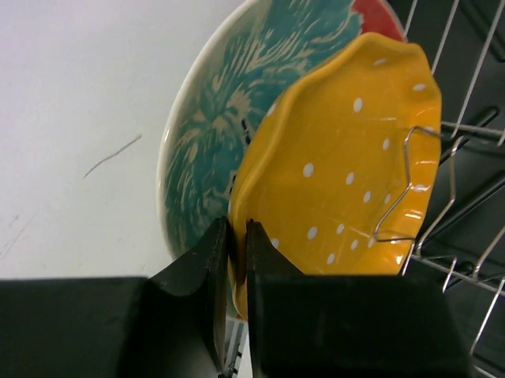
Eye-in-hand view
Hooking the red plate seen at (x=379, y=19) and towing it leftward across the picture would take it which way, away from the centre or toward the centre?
toward the centre
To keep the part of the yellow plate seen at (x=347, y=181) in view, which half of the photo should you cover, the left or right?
left
